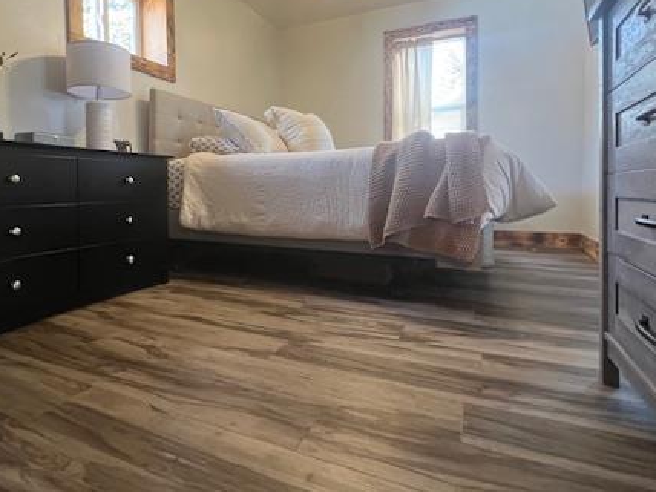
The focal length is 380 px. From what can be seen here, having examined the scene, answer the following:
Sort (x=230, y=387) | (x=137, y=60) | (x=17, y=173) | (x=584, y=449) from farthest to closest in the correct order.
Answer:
(x=137, y=60) → (x=17, y=173) → (x=230, y=387) → (x=584, y=449)

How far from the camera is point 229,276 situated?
7.60 feet

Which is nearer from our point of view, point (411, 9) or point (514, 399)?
point (514, 399)

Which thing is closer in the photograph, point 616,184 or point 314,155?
point 616,184

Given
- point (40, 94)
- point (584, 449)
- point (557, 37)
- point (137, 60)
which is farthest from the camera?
point (557, 37)

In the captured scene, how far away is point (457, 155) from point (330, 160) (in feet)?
1.96

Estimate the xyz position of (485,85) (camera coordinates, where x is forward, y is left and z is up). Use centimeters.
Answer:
(367, -148, 157)

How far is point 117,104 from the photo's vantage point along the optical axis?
2.30m

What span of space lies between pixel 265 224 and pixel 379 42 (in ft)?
9.48

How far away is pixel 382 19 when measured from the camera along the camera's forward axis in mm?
3812

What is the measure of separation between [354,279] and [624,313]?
132cm

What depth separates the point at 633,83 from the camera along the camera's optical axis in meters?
0.86

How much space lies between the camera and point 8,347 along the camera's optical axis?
121 cm

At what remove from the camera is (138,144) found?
2509mm

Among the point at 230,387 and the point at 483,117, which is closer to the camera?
the point at 230,387

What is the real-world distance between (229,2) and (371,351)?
3495mm

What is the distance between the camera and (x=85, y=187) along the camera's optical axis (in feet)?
5.12

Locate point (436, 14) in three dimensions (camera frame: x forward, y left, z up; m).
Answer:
(3.65, -1.05, 2.32)

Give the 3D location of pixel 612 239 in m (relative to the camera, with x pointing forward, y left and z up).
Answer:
(1.04, -0.70, 0.03)

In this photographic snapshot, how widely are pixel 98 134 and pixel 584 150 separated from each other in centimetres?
381

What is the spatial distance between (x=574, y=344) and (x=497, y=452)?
0.74 meters

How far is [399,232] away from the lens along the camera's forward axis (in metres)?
1.76

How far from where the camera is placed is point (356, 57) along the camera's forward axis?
4.01 m
